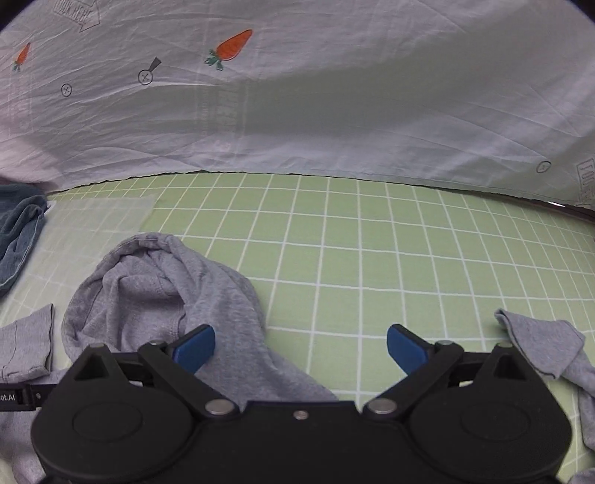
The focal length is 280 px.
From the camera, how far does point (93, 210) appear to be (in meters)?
0.339

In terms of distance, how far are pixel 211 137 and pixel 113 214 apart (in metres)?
0.184

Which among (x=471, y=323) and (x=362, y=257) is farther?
(x=362, y=257)

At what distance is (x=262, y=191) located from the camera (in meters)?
0.342

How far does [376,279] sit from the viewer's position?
0.250 meters

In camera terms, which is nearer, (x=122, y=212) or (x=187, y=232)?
(x=187, y=232)

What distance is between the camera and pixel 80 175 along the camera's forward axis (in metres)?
0.395

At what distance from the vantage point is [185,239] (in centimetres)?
28.8

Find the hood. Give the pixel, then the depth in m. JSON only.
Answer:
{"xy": [160, 290], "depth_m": 0.211}

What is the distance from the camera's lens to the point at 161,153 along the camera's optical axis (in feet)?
1.275

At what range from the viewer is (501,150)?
29.0 centimetres

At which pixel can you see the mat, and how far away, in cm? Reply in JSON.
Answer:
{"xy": [372, 242], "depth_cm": 28.2}

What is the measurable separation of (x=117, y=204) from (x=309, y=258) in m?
0.306

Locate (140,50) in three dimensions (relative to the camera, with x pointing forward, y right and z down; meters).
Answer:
(0.259, -0.234, -0.298)

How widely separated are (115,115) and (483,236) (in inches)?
22.71

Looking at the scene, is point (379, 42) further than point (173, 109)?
No

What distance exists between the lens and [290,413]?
54 mm

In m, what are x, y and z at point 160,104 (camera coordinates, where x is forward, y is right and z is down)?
(0.329, -0.214, -0.230)

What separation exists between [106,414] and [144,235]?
0.256 metres
